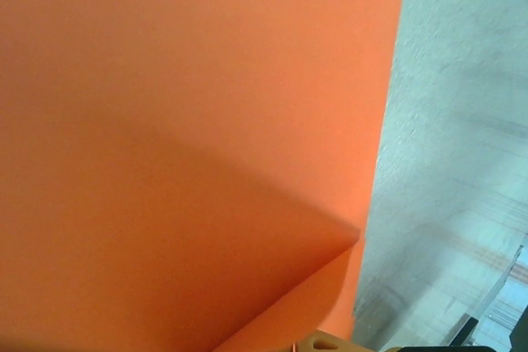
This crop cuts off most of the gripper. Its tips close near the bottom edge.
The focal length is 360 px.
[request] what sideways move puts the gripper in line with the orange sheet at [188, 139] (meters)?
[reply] 0.014 to the left
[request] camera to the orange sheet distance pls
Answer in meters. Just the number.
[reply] 0.049
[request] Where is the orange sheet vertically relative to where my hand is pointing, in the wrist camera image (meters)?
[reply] 0.060 up
